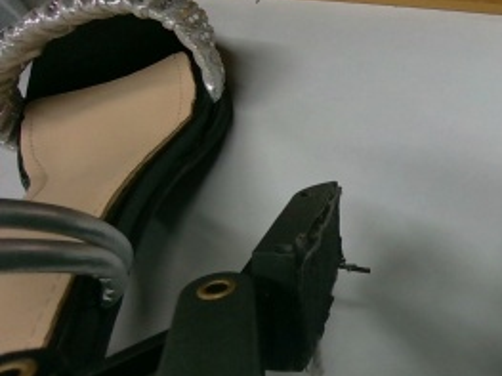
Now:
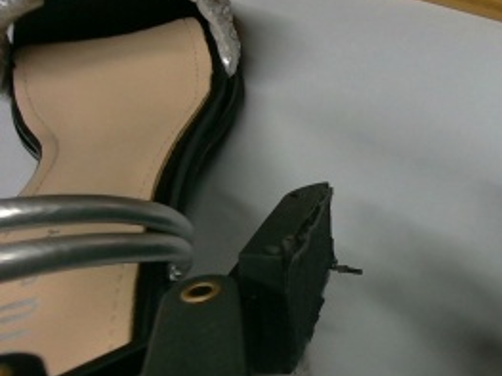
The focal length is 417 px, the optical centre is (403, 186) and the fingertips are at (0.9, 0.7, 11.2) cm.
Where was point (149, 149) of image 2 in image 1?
[117, 173]
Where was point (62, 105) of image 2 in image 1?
[58, 148]
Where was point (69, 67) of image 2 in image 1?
[71, 113]
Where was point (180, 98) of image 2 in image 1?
[161, 125]
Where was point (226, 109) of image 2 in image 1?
[208, 132]
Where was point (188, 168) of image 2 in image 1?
[153, 190]
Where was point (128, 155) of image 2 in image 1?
[98, 181]
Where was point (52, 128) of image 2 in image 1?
[46, 169]
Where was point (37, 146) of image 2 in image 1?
[28, 185]
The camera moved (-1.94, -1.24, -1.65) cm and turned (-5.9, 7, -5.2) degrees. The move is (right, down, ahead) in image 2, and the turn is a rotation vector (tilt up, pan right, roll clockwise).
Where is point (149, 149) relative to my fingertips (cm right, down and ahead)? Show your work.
In image 1: (117, 173)
Lens distortion: small
Without the rotation = (117, 173) rotated by (5.9, -7, 5.2) degrees = (35, 95)
Parallax in x = 35 - 149 = -114 px
Pixels from centre = 35 - 403 = -368 px
Depth = (focal length * move right - pixels from centre * move ahead) / parallax = (417 * (-1.94) - (-368) * (-1.65)) / (-114) = (-808.98 - 607.2) / (-114) = -1416.18 / (-114) = 12.4 cm
Right of the camera = (x - centre x) * depth / focal length = (149 - 403) * 12.4 / 417 = -7.6 cm
Down from the camera = (y - centre y) * depth / focal length = (149 - 186) * 12.4 / 417 = -1.1 cm
From the fingertips = (right, down, depth) - fingertips = (-7.6, -1.1, 12.4) - (0.9, 0.7, 11.2) = (-8.5, -1.8, 1.2) cm
Between the fingers? no
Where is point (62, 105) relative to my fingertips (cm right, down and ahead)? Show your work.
In image 1: (58, 148)
Lens distortion: small
Without the rotation = (58, 148) rotated by (5.9, -7, 5.2) degrees = (-39, 58)
Parallax in x = -39 - 62 = -101 px
Pixels from centre = -39 - 403 = -442 px
Depth = (focal length * move right - pixels from centre * move ahead) / parallax = (417 * (-1.94) - (-442) * (-1.65)) / (-101) = (-808.98 - 729.3) / (-101) = -1538.28 / (-101) = 15.2 cm
Right of the camera ≈ -12.6 cm
Down from the camera ≈ -3.0 cm
From the fingertips = (right, down, depth) - fingertips = (-12.6, -3.0, 15.2) - (0.9, 0.7, 11.2) = (-13.5, -3.7, 4.0) cm
Between the fingers? no
